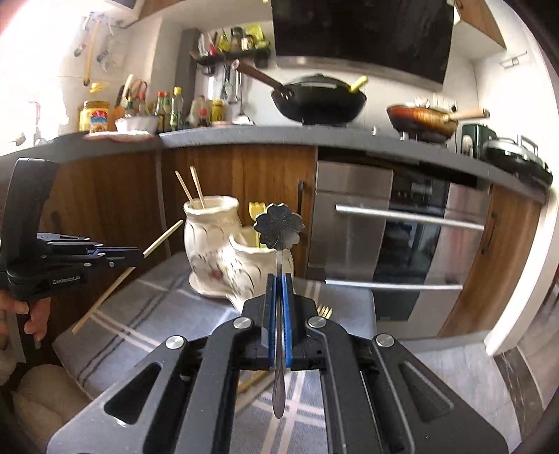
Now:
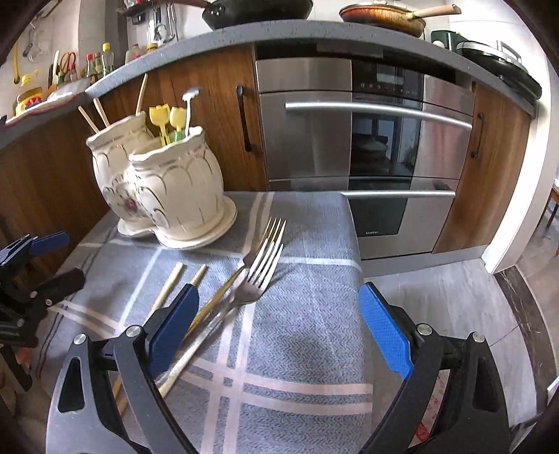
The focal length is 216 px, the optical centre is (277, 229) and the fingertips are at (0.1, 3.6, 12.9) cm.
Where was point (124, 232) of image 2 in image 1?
[196, 289]
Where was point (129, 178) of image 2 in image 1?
[224, 256]
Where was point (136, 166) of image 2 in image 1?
[238, 253]
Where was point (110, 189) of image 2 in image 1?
[202, 257]
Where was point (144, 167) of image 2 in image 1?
[245, 256]
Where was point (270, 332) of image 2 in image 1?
[317, 380]
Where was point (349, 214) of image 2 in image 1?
[373, 306]
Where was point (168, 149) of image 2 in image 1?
[270, 252]
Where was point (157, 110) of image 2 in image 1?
[256, 207]
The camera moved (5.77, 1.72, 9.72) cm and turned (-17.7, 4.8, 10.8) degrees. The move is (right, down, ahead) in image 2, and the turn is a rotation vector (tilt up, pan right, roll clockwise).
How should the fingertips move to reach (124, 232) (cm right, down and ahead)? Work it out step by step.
In image 1: (196, 289)
Lens distortion: too large to triangulate
Depth by eye ≈ 23.3 cm
Right of the camera ≈ -20.1 cm
Down from the camera ≈ 0.5 cm
Offset = (right, down, depth) − fingertips = (-20.1, 0.5, 23.3) − (0.1, 3.6, 12.9) = (-20.2, -3.1, 10.4) cm
Between the fingers? no
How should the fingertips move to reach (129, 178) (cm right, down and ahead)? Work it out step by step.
In image 1: (224, 256)
Lens distortion: too large to triangulate
Depth by eye ≈ 18.1 cm
Right of the camera ≈ -15.4 cm
Down from the camera ≈ -5.3 cm
Offset = (right, down, depth) − fingertips = (-15.4, -5.3, 18.1) − (0.1, 3.6, 12.9) = (-15.5, -8.9, 5.2) cm
Between the fingers? no
